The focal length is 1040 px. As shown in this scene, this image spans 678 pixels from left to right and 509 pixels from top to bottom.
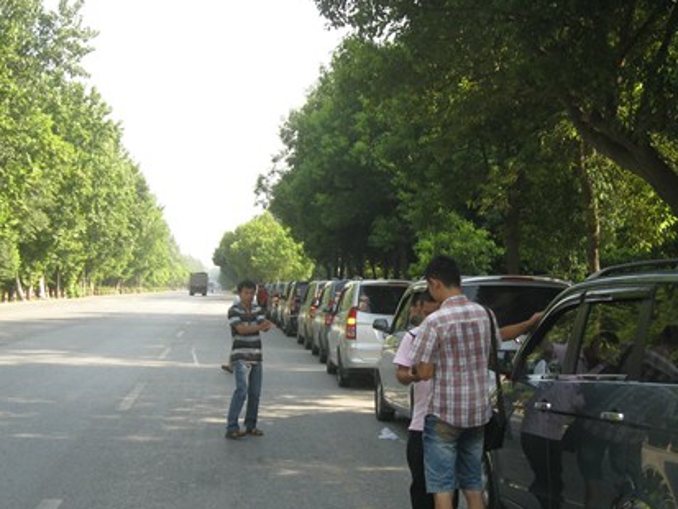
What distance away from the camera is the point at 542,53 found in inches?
513

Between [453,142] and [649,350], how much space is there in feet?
48.2

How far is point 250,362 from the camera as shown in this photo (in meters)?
11.1

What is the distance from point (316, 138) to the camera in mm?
44240

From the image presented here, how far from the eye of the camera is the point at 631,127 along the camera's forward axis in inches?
576

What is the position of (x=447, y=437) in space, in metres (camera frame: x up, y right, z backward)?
(-1.02, 0.61, -5.82)

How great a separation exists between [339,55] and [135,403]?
10728 millimetres

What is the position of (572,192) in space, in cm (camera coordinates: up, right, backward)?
(139, 525, -2319)

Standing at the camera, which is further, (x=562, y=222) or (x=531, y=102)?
(x=562, y=222)

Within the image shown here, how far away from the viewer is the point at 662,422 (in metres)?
4.44

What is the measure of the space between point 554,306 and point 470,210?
77.9 ft

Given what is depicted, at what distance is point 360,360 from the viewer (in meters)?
16.7

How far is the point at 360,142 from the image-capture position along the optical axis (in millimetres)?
35800

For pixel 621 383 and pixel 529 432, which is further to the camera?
pixel 529 432

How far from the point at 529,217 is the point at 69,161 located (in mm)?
53078

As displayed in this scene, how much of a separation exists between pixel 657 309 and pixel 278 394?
1122 cm

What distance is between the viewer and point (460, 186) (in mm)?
23238

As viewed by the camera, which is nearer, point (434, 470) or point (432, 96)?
point (434, 470)

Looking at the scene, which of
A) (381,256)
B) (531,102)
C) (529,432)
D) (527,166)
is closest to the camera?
(529,432)

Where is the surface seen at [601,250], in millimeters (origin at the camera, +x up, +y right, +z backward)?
(112, 7333, -28697)

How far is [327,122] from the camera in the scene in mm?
42068

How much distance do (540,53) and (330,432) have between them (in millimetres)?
5411

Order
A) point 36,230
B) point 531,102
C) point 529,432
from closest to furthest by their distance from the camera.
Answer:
point 529,432
point 531,102
point 36,230
